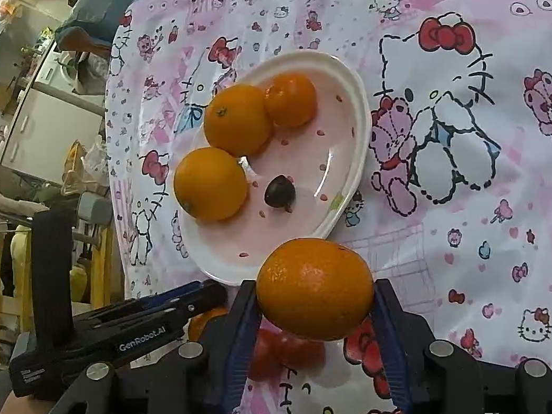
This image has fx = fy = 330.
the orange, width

around 4.0 cm

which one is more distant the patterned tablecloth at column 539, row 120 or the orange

the patterned tablecloth

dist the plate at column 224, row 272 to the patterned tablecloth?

around 23.4 cm

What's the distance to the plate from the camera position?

around 23.0 cm

